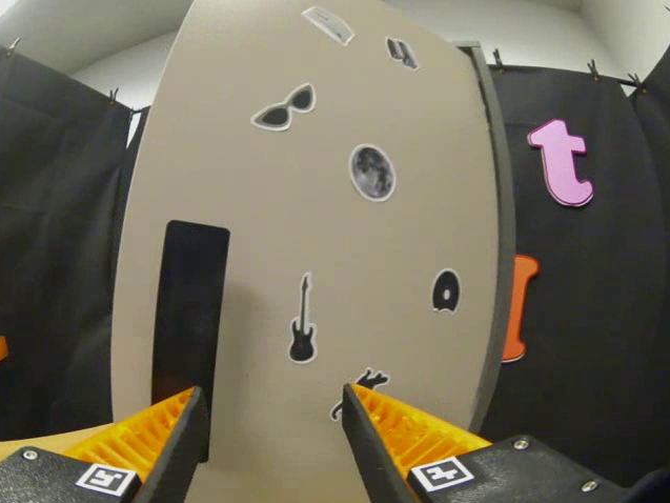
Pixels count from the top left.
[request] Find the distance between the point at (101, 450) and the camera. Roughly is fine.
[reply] 7cm
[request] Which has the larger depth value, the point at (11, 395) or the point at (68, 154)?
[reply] the point at (68, 154)
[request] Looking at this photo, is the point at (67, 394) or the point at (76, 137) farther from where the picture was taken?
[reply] the point at (76, 137)
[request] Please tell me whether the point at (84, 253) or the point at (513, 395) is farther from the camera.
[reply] the point at (84, 253)
